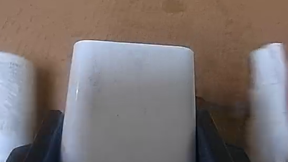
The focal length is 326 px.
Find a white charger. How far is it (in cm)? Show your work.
Location: (130, 115)
Endpoints: (63, 117), (195, 126)
Size in pixels = √((195 - 63)² + (126 - 117)²) = 132 px
Real size ≈ 4.4 cm
Depth = focal length × real size / size in pixels = 326 × 4.4 / 132 = 10.9 cm
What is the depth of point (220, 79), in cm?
17.7
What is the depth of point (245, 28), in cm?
19.8
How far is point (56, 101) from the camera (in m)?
0.15
